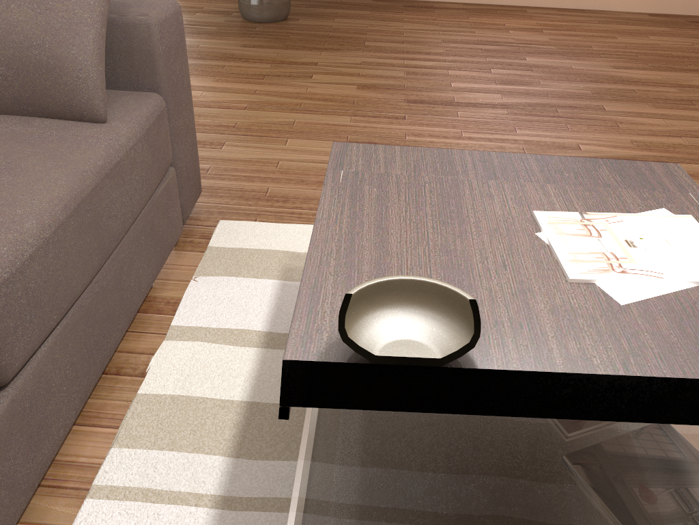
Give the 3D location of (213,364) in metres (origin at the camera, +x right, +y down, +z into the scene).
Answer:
(-0.37, 0.28, 1.64)

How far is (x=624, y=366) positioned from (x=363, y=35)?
13.8 feet

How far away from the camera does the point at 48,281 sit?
3.99ft

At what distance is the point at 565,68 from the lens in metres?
4.10

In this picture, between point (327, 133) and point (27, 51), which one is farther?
point (327, 133)

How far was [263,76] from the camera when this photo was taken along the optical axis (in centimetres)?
372

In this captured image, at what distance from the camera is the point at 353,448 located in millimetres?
1097

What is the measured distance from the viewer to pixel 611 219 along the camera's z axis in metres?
1.23

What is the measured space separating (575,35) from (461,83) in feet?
5.71

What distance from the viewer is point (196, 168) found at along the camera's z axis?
7.22ft

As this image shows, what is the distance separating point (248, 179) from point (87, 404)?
128 centimetres

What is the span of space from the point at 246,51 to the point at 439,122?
1.68 metres

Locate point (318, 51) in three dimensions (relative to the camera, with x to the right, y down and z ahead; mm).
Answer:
(-216, -1467, 4216)

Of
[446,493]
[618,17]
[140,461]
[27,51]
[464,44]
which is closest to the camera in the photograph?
[446,493]

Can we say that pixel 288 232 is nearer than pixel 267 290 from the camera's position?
No

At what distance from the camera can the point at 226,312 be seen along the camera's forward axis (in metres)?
1.83

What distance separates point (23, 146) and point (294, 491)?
3.31 feet

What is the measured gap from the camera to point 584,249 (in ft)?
3.71

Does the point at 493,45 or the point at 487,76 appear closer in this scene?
the point at 487,76

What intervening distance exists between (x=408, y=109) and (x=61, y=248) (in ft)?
7.94

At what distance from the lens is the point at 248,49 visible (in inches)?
165

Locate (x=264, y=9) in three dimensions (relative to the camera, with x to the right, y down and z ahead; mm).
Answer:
(-667, -1985, 4750)

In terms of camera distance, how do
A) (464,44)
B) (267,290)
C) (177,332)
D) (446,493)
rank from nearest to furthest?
1. (446,493)
2. (177,332)
3. (267,290)
4. (464,44)
